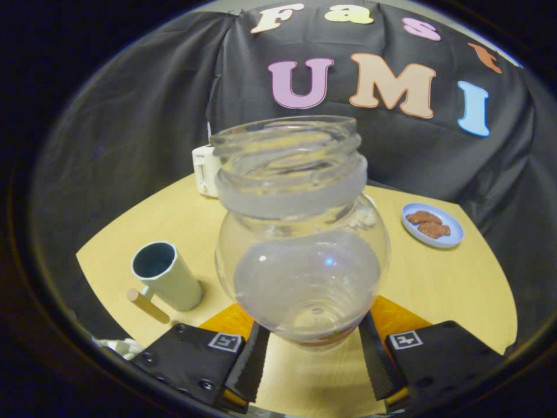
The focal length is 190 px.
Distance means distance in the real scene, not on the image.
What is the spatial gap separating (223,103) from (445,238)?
1.194 meters

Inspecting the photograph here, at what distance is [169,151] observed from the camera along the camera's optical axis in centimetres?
84.0

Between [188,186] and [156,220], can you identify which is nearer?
[156,220]

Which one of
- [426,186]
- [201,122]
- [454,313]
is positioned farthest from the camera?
[201,122]

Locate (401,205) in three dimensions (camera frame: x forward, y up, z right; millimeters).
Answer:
(487, 17, 365)

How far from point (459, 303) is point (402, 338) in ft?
0.975

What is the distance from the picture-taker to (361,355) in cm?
14.8

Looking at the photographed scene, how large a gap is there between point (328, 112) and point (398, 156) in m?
0.355

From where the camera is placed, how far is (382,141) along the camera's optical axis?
0.625 meters

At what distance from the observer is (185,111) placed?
0.799m

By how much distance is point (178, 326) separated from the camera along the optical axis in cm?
7.2

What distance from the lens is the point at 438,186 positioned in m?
0.563

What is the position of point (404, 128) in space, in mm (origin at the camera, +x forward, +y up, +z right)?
(552, 369, 459)

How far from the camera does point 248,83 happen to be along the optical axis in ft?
2.507

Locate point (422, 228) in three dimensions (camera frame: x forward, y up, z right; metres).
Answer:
(0.346, -0.050, 0.329)

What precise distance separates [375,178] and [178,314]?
823 millimetres

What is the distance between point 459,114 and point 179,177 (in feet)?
4.509

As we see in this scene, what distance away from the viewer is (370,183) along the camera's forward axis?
2.413ft

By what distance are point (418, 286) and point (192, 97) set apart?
1239mm

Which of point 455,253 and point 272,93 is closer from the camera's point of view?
point 455,253

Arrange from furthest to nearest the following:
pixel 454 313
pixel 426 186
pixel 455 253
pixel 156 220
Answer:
pixel 426 186 > pixel 156 220 > pixel 455 253 > pixel 454 313

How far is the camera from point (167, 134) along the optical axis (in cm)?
78.6

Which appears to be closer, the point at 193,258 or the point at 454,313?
the point at 454,313
